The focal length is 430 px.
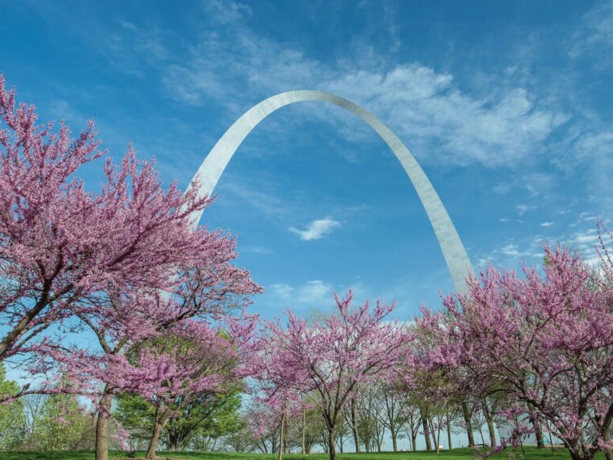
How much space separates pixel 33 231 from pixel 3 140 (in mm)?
1368

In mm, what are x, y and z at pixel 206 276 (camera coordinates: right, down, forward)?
(-2684, 1258, 11734)

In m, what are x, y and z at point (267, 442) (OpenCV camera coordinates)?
(-4.81, 26.57, 54.37)

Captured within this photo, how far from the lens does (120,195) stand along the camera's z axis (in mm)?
7059

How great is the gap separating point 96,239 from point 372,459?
17073mm

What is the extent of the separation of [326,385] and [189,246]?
805cm

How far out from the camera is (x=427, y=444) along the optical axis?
1185 inches

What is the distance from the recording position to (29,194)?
6245 mm

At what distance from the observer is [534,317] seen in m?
9.16

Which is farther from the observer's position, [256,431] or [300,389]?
[256,431]

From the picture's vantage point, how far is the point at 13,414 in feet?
113

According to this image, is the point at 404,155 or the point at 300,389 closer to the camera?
the point at 300,389

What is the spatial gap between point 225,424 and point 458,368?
77.2 feet

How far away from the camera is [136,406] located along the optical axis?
27.2 m

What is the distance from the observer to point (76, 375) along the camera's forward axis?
23.1 feet

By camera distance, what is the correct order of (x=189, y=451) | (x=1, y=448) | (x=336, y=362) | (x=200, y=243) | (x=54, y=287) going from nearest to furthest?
(x=54, y=287)
(x=200, y=243)
(x=336, y=362)
(x=189, y=451)
(x=1, y=448)

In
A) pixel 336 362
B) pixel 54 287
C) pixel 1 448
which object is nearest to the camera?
pixel 54 287

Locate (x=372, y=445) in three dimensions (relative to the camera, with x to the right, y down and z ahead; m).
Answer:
(6.73, 21.91, 43.77)

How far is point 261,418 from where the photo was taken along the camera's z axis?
83.8ft

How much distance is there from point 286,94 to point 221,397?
25165 millimetres

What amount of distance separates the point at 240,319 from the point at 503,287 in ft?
26.7

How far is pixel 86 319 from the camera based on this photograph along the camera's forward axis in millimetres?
8019
